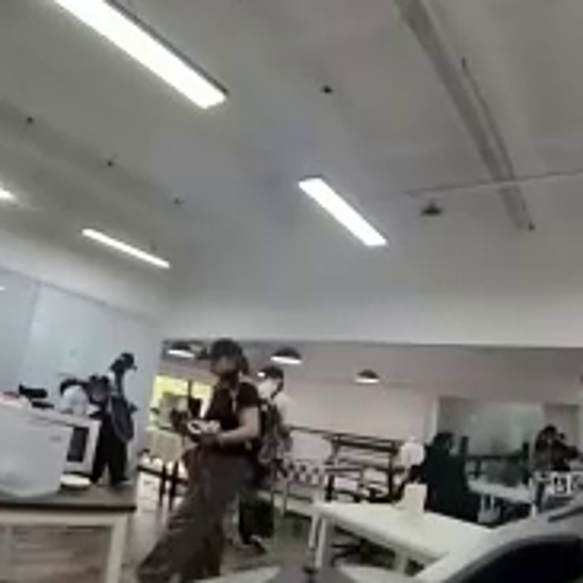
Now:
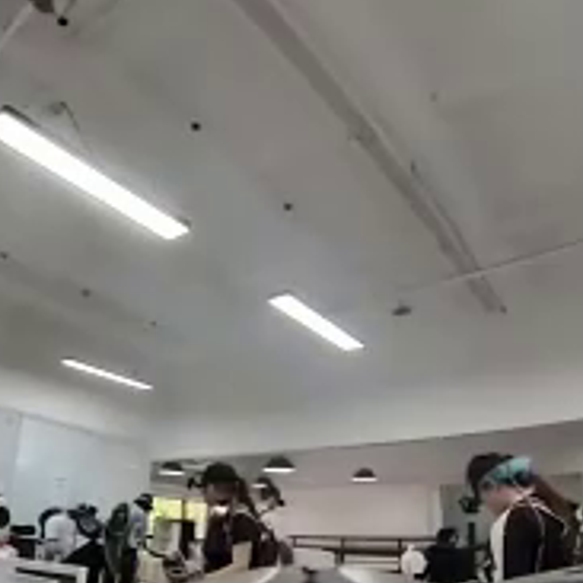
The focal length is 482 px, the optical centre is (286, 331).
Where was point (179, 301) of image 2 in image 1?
[205, 179]
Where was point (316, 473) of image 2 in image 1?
[322, 368]
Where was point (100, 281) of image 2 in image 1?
[126, 153]
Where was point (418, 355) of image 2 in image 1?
[442, 260]
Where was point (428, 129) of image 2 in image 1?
[485, 23]
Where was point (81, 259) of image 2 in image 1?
[108, 128]
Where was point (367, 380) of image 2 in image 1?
[387, 279]
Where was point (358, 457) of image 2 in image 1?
[366, 356]
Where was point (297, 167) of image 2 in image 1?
[343, 47]
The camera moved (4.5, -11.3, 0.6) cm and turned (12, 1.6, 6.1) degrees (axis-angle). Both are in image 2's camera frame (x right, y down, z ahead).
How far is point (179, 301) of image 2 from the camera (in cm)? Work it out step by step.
Match in image 1: (205, 179)
Lens distortion: small
Without the rotation = (205, 179) rotated by (-12, -1.6, -6.1) degrees = (185, 294)
Parallax in y = 294 - 301 = -7 px, too small to triangulate
Depth by eye ≈ 516.8 cm
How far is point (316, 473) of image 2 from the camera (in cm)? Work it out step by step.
Match in image 1: (322, 368)
Lens distortion: small
Without the rotation = (322, 368) rotated by (-12, -1.6, -6.1) degrees = (319, 469)
Parallax in y = 469 - 473 = -4 px, too small to triangulate
Depth by eye ≈ 540.1 cm
